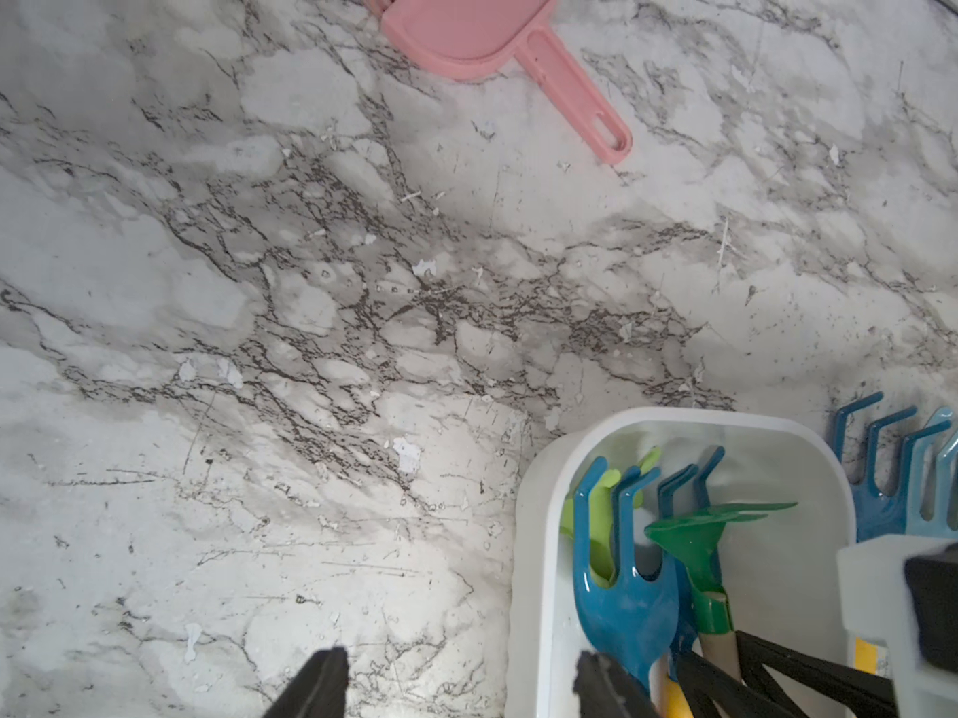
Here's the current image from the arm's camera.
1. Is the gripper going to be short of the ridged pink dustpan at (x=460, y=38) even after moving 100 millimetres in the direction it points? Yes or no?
Yes.
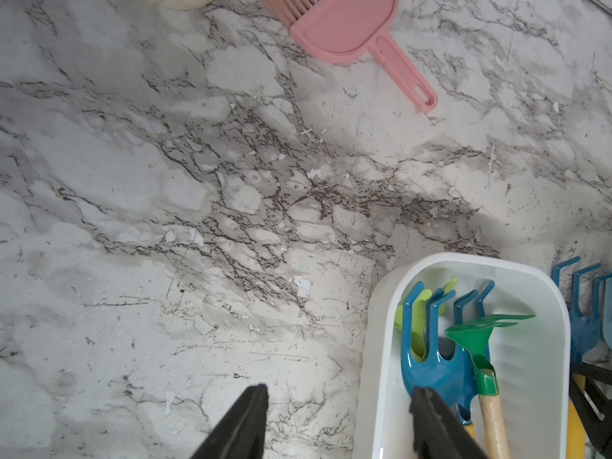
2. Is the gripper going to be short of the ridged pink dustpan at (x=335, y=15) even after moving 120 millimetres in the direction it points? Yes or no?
Yes.
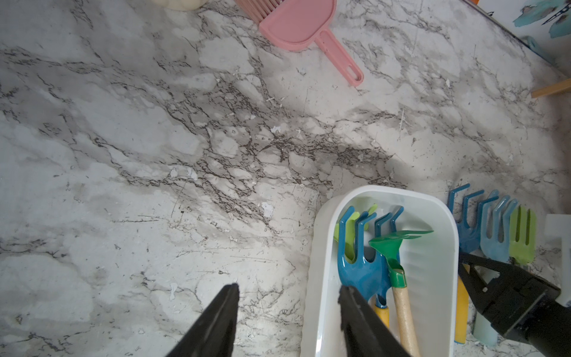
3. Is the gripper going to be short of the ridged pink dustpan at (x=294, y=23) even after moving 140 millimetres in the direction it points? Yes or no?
Yes.
